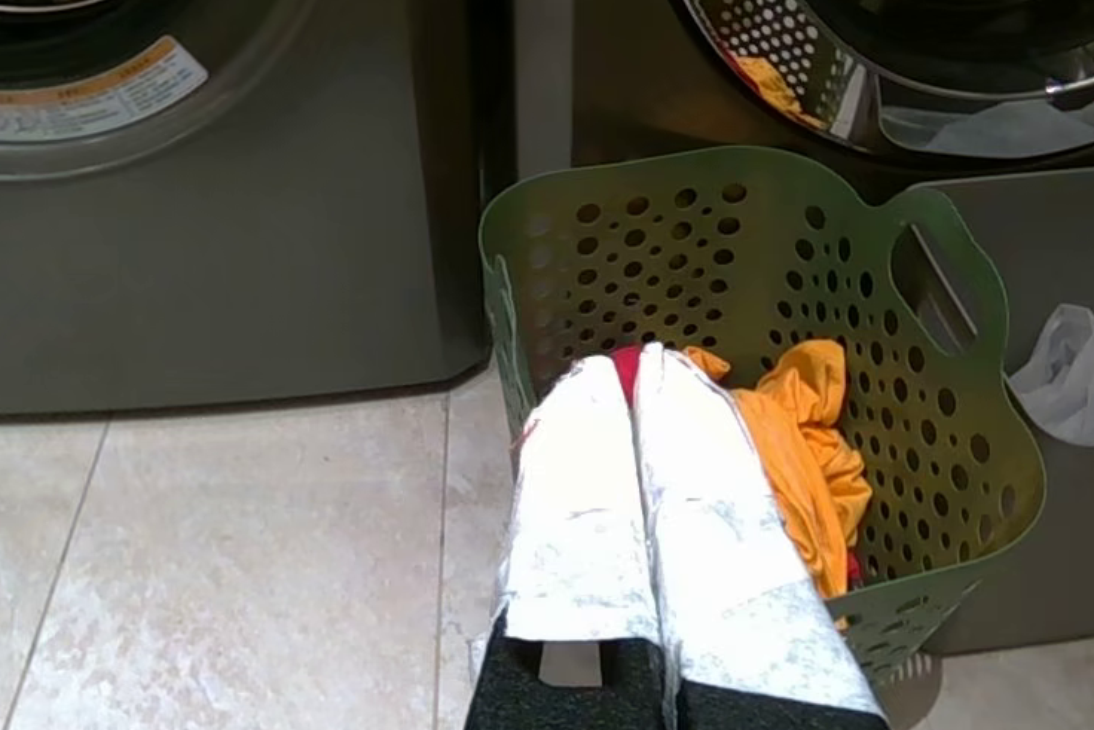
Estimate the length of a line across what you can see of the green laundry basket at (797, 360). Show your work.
True size ≈ 40.6 cm
Edges: (528, 180), (1033, 518)
Apparent size = √((1033 − 528)² + (518 − 180)²) = 608 px
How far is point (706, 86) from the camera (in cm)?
70.2
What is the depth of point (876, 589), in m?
0.515
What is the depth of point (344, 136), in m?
0.748
